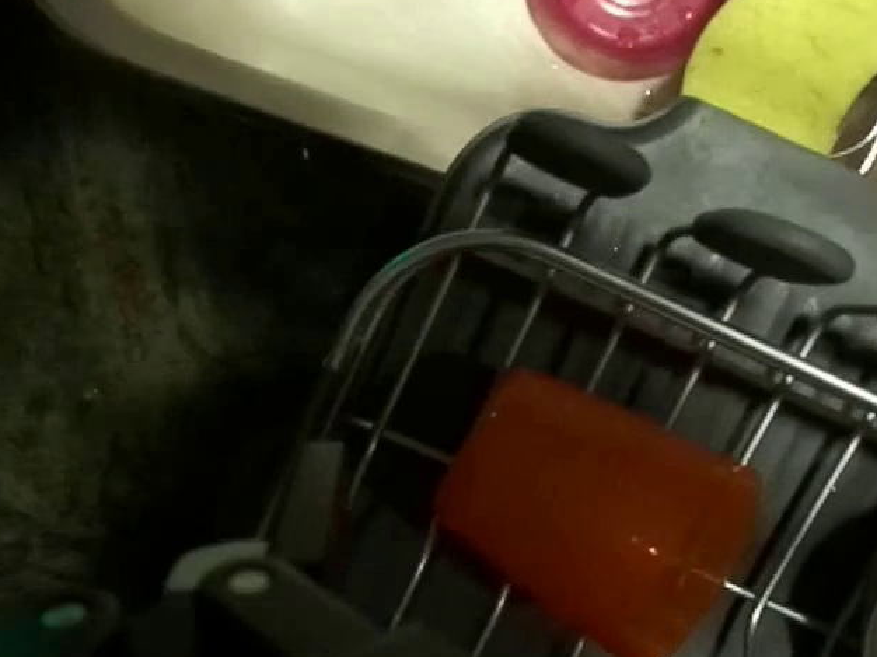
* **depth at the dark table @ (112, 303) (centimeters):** 42
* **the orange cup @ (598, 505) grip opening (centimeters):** 9
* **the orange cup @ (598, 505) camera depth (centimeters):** 31
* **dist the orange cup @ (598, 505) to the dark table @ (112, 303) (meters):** 0.22
